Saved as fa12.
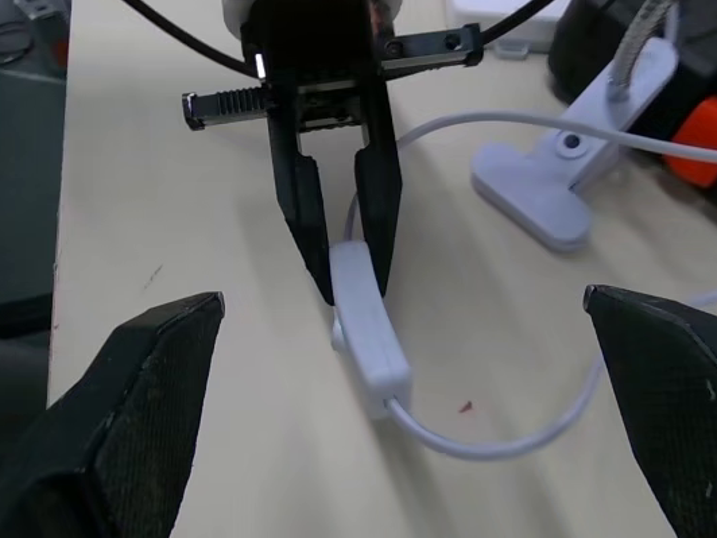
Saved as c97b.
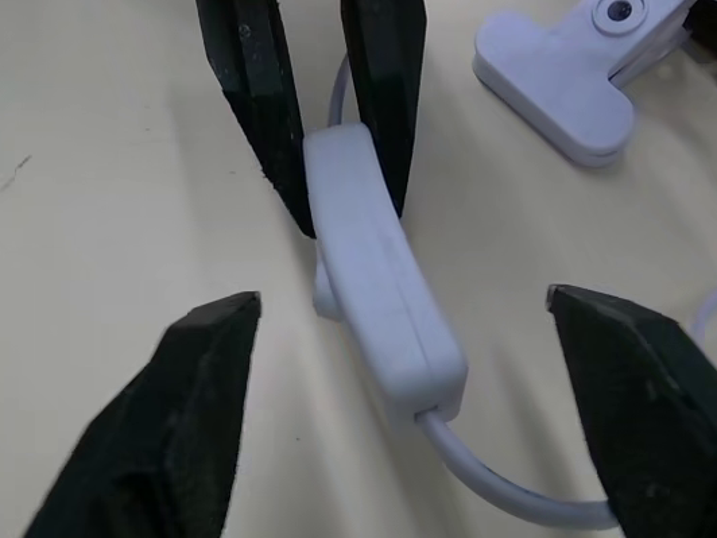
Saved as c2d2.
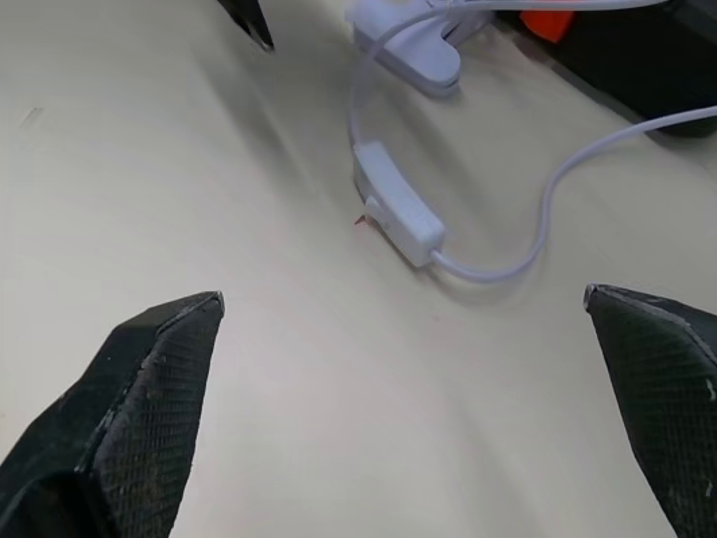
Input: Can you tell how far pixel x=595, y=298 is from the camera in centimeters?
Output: 10.1
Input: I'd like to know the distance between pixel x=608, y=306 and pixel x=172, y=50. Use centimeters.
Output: 24.6
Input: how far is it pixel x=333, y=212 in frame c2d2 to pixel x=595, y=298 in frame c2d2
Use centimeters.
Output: 15.0
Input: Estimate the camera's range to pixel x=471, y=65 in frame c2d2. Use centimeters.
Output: 31.6
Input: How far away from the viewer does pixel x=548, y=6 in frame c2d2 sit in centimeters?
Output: 30.0
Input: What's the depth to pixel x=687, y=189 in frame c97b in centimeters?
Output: 20.0
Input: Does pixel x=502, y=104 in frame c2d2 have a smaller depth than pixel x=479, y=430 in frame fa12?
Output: no
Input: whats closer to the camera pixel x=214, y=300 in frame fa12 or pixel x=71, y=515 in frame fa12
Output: pixel x=71, y=515 in frame fa12
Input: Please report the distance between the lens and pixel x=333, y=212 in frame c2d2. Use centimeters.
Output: 23.7
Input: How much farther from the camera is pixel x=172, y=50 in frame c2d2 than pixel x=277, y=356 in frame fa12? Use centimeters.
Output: 3.7
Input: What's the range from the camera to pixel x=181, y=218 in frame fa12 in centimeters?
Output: 26.4
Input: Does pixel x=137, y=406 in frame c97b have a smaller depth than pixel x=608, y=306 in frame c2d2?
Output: yes
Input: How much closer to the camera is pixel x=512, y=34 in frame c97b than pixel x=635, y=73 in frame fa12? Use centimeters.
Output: 5.7
